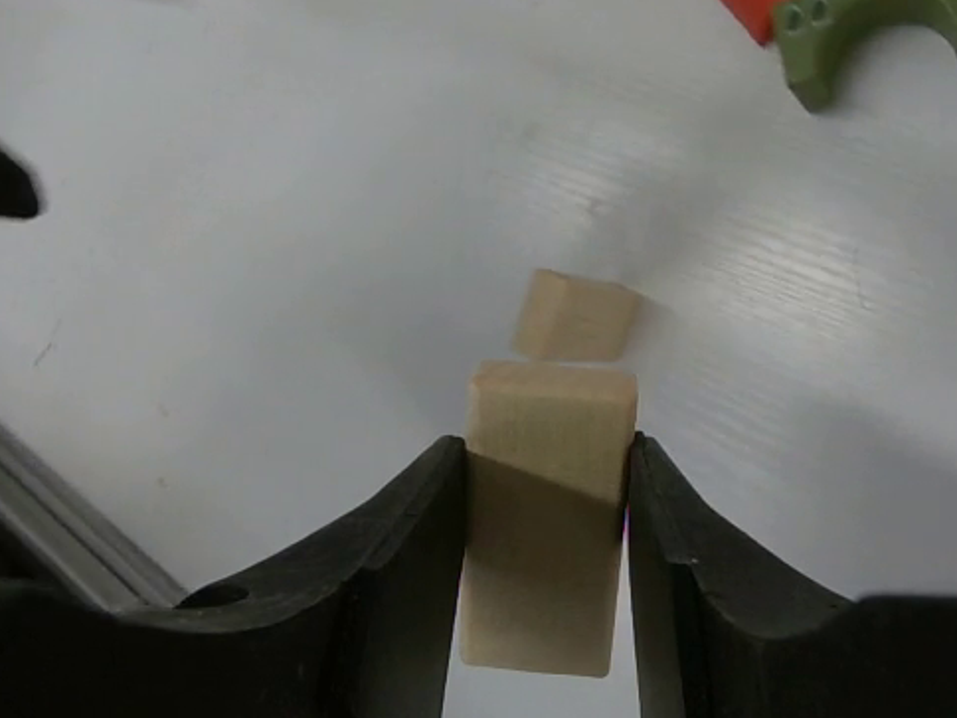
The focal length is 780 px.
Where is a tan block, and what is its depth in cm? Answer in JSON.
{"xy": [548, 426], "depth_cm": 13.4}
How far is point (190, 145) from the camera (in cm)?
43.1
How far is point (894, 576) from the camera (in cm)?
26.1
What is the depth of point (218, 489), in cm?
41.9
